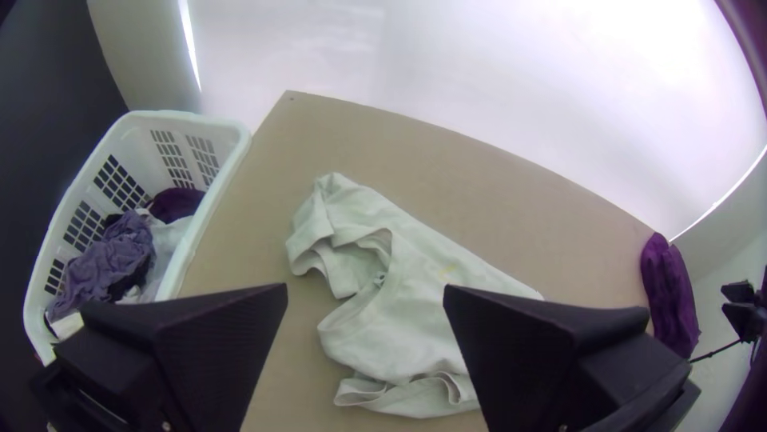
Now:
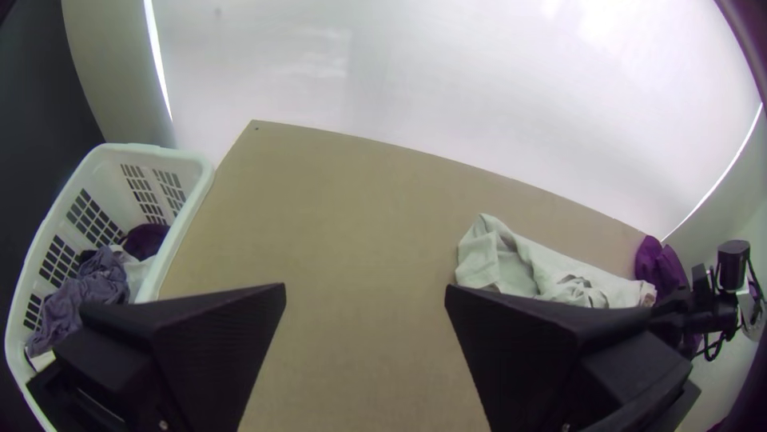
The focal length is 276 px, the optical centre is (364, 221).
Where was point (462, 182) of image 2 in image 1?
[486, 165]
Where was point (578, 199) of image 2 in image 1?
[594, 192]
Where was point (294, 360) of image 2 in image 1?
[323, 319]
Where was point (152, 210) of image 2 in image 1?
[180, 175]
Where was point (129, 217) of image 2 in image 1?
[156, 181]
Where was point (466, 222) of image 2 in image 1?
[487, 202]
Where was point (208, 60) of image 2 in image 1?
[242, 31]
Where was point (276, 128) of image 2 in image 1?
[310, 100]
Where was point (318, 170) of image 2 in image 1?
[351, 142]
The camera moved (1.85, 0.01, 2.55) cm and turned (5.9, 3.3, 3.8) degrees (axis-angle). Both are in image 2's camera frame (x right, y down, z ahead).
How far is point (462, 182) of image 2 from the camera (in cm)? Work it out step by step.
Match in image 1: (486, 165)
Lens distortion: too large to triangulate
Depth ≈ 44.4 cm
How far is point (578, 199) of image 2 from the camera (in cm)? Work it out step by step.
Match in image 1: (594, 192)
Lens distortion: too large to triangulate
Depth ≈ 57.8 cm
